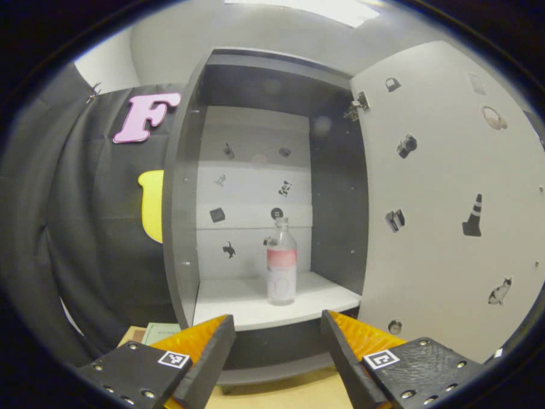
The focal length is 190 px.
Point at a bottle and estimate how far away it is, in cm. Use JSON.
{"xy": [280, 246], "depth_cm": 37.1}
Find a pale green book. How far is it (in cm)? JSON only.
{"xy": [160, 330], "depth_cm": 45.8}
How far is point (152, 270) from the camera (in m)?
0.591
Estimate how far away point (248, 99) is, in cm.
47.8
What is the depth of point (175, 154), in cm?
22.0
